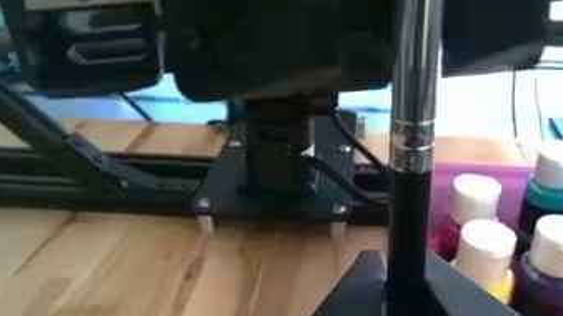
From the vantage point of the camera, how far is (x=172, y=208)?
1.501 ft

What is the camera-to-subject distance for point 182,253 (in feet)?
1.364

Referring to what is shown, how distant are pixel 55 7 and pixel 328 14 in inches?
2.87

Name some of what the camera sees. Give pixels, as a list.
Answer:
- thin brush (417,45)

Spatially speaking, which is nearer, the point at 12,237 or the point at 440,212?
the point at 440,212

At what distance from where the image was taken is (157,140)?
1.927ft

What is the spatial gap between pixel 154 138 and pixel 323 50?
464 millimetres

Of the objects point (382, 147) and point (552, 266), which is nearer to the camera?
point (552, 266)

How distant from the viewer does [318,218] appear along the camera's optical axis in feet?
1.361

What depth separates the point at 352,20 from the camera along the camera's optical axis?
0.153 m

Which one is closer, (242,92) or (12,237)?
(242,92)

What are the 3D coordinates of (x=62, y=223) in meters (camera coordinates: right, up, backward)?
(-0.174, -0.053, -0.459)

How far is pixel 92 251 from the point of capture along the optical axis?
423 mm

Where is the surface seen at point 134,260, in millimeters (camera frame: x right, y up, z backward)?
(-107, -76, -412)

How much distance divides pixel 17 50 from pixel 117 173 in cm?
30.4

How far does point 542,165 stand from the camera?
12.99 inches

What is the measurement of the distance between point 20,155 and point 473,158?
1.408ft

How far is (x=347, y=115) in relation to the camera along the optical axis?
0.557 m
